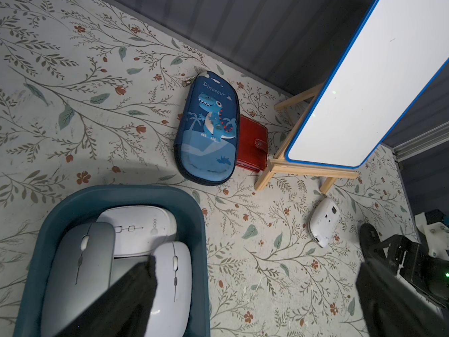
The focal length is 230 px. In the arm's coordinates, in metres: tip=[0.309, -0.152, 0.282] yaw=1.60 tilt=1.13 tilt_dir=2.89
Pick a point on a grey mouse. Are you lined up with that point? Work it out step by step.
Grey mouse: pixel (80, 268)
Spot straight below the gripper: (150, 294)
Error right in the image ≈ -0.079 m
Error up in the image ≈ 0.019 m
Image right, in the arm's axes = (cos(yaw), sin(yaw)) = (cos(1.60), sin(1.60)) = (-0.029, 1.000)
Image up, in the arm's axes = (-sin(yaw), cos(yaw)) = (-1.000, -0.029)
Move = error right × image right + error up × image up = -0.079 × (-0.029, 1.000) + 0.019 × (-1.000, -0.029) = (-0.017, -0.080) m
New position = tip + move = (0.309, -0.152) + (-0.017, -0.080) = (0.292, -0.232) m
Distance to move = √((-0.017)² + (-0.080)²) = 0.082 m
Lined up (within 0.02 m)? 0.082 ≥ 0.02, so no
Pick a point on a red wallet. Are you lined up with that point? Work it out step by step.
Red wallet: pixel (252, 137)
Spot straight below the gripper: (150, 294)
Error right in the image ≈ 0.135 m
Error up in the image ≈ 0.259 m
Image right, in the arm's axes = (cos(yaw), sin(yaw)) = (cos(1.60), sin(1.60)) = (-0.029, 1.000)
Image up, in the arm's axes = (-sin(yaw), cos(yaw)) = (-1.000, -0.029)
Move = error right × image right + error up × image up = 0.135 × (-0.029, 1.000) + 0.259 × (-1.000, -0.029) = (-0.263, 0.127) m
New position = tip + move = (0.309, -0.152) + (-0.263, 0.127) = (0.046, -0.025) m
Distance to move = √((-0.263)² + 0.127²) = 0.292 m
Lined up (within 0.02 m)? 0.292 ≥ 0.02, so no
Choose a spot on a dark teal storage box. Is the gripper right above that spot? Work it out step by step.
Dark teal storage box: pixel (83, 207)
Spot straight below the gripper: (150, 294)
Error right in the image ≈ -0.098 m
Error up in the image ≈ 0.079 m
Image right, in the arm's axes = (cos(yaw), sin(yaw)) = (cos(1.60), sin(1.60)) = (-0.029, 1.000)
Image up, in the arm's axes = (-sin(yaw), cos(yaw)) = (-1.000, -0.029)
Move = error right × image right + error up × image up = -0.098 × (-0.029, 1.000) + 0.079 × (-1.000, -0.029) = (-0.076, -0.100) m
New position = tip + move = (0.309, -0.152) + (-0.076, -0.100) = (0.233, -0.252) m
Distance to move = √((-0.076)² + (-0.100)²) = 0.126 m
Lined up (within 0.02 m)? 0.126 ≥ 0.02, so no
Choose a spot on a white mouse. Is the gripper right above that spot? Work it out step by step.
White mouse: pixel (326, 215)
Spot straight below the gripper: (150, 294)
Error right in the image ≈ 0.310 m
Error up in the image ≈ 0.133 m
Image right, in the arm's axes = (cos(yaw), sin(yaw)) = (cos(1.60), sin(1.60)) = (-0.029, 1.000)
Image up, in the arm's axes = (-sin(yaw), cos(yaw)) = (-1.000, -0.029)
Move = error right × image right + error up × image up = 0.310 × (-0.029, 1.000) + 0.133 × (-1.000, -0.029) = (-0.142, 0.306) m
New position = tip + move = (0.309, -0.152) + (-0.142, 0.306) = (0.167, 0.154) m
Distance to move = √((-0.142)² + 0.306²) = 0.337 m
Lined up (within 0.02 m)? 0.337 ≥ 0.02, so no
